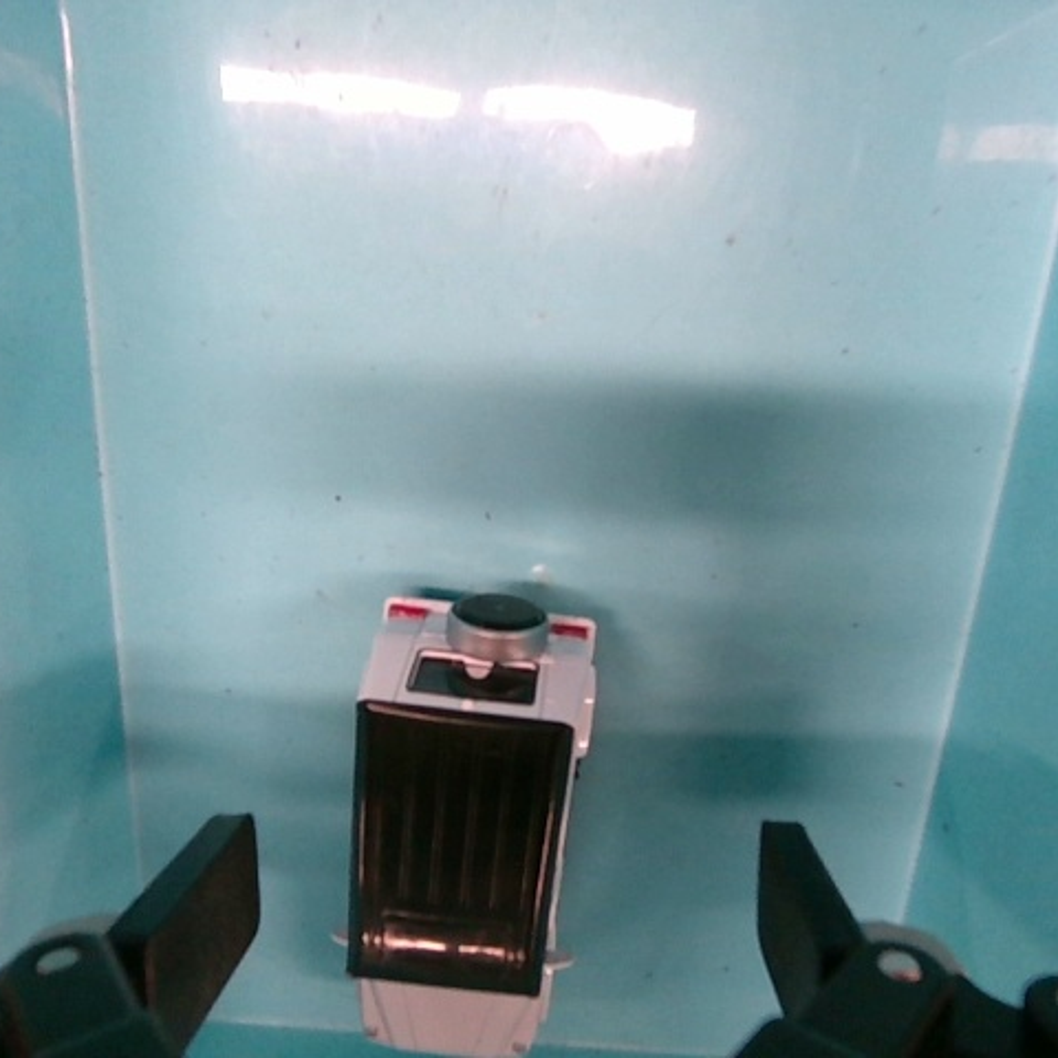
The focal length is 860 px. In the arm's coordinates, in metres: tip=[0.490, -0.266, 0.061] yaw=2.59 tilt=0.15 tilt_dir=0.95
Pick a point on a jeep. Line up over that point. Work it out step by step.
Jeep: pixel (468, 818)
Spot straight below the gripper: (518, 817)
Gap right in the picture ≈ -0.009 m
Gap up in the picture ≈ 0.000 m
Picture right, in the arm's axes = (cos(yaw), sin(yaw)) = (cos(2.59), sin(2.59)) = (-0.852, 0.524)
Picture up, in the arm's axes = (-sin(yaw), cos(yaw)) = (-0.524, -0.852)
Move = gap right · picture right + gap up · picture up = -0.009 · (-0.852, 0.524) + 0.000 · (-0.524, -0.852) = (0.008, -0.005) m
Goal = tip + move = (0.490, -0.266) + (0.008, -0.005) = (0.498, -0.271) m
Distance to move = √(0.008² + (-0.005)²) = 0.009 m
Lined up already (within 0.02 m)? 0.009 < 0.02, so yes
